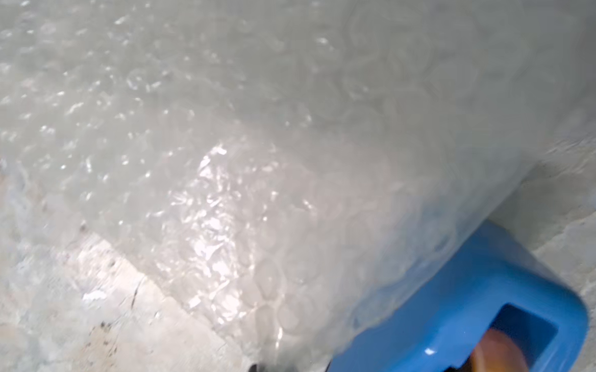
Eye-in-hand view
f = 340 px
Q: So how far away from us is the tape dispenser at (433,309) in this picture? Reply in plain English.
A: Along the camera's viewing axis, the tape dispenser at (433,309) is 4.9 inches out.
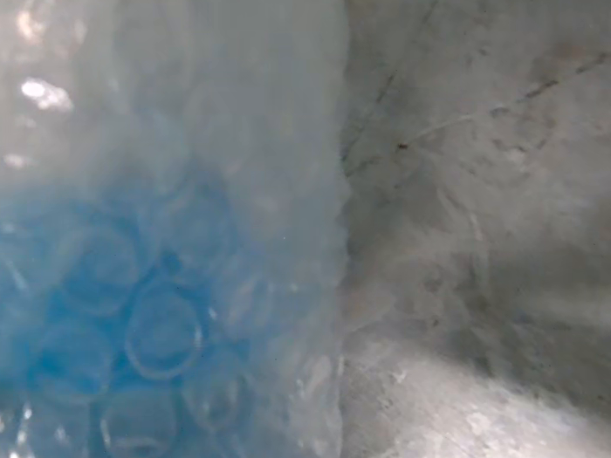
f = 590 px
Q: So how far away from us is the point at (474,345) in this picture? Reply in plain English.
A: Along the camera's viewing axis, the point at (474,345) is 4.8 inches out.
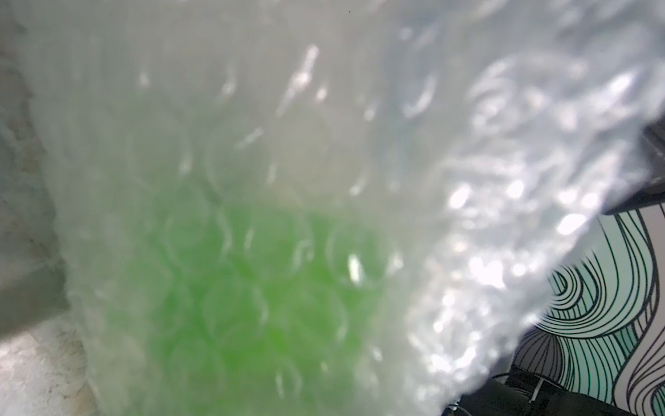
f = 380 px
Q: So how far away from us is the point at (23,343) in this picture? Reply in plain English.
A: Along the camera's viewing axis, the point at (23,343) is 3.5 inches out.
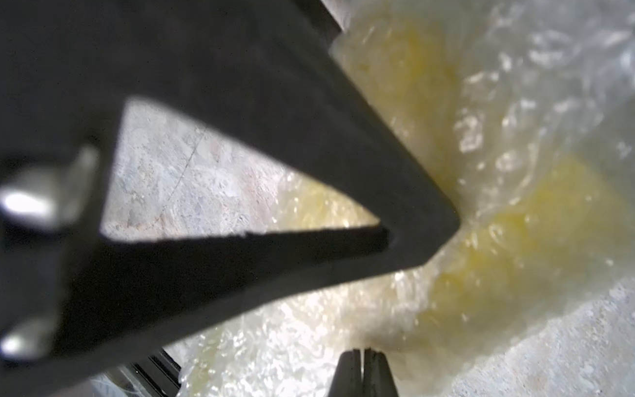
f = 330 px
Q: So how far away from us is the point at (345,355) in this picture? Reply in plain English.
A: Along the camera's viewing axis, the point at (345,355) is 3.6 inches out.
